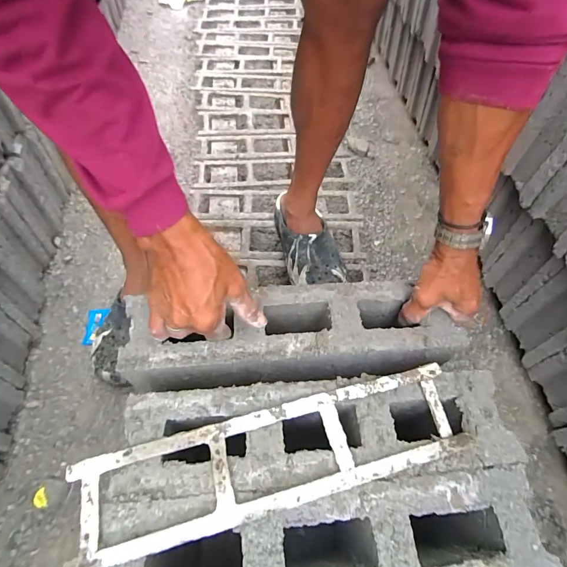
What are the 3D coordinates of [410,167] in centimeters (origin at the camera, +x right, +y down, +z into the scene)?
(34.0, -31.2, 96.3)

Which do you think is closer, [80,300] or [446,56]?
[446,56]

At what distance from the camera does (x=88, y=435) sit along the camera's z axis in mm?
594

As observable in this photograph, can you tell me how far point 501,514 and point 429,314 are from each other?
20.8 cm

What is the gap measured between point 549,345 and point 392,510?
1.377ft

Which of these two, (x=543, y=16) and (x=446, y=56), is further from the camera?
(x=446, y=56)

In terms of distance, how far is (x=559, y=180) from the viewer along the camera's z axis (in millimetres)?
497

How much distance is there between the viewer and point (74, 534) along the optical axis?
0.53 metres

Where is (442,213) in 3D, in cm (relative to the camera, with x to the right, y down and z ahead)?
(17.1, -7.6, 38.9)

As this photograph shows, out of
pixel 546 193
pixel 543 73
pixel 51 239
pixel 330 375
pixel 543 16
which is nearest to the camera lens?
pixel 543 16

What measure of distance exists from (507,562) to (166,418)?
0.33 meters

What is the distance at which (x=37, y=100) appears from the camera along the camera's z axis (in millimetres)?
256

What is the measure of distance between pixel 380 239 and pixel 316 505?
0.61 metres

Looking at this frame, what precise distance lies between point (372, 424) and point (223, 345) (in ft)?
0.59

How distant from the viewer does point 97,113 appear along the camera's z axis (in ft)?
0.85

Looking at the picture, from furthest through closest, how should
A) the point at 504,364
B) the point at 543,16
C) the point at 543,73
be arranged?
the point at 504,364 → the point at 543,73 → the point at 543,16

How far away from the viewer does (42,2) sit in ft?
0.73

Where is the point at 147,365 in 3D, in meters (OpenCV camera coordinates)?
(-0.148, 0.089, 0.391)

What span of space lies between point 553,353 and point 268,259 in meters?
0.51

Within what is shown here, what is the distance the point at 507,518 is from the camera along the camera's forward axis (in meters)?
0.34

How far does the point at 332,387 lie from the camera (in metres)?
0.39

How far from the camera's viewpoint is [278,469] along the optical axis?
34.6 centimetres

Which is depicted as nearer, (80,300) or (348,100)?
(348,100)
